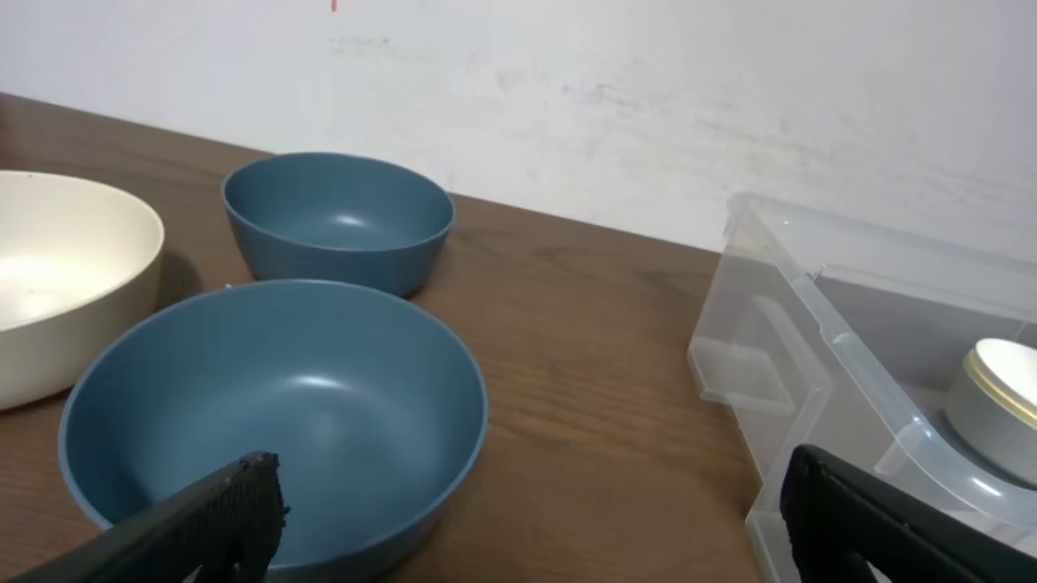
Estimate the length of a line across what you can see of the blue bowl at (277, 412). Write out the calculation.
True size ≈ 16.9 cm
Opposite edges: (95, 362), (460, 481)
Apparent size = √((460 - 95)² + (481 - 362)²) = 384 px
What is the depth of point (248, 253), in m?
0.357
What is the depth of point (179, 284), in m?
0.368
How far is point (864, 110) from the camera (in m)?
0.533
